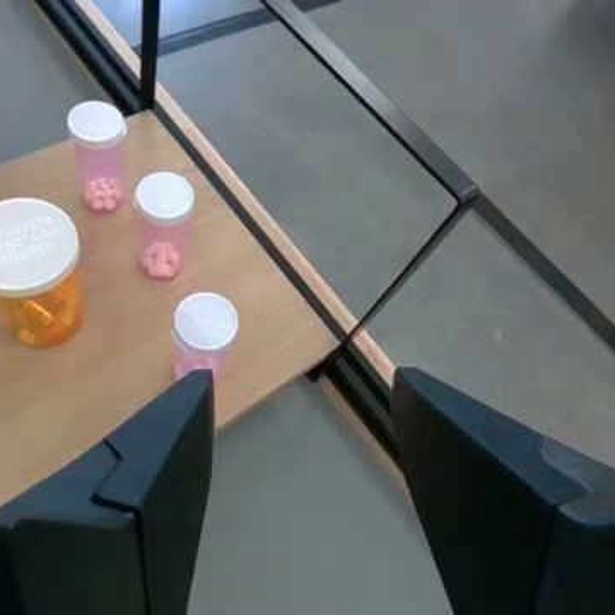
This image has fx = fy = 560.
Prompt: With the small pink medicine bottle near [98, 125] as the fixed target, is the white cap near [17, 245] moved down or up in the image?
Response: Up.

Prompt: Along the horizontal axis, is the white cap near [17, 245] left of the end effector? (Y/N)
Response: Y.

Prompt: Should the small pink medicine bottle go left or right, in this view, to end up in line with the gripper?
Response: Right.

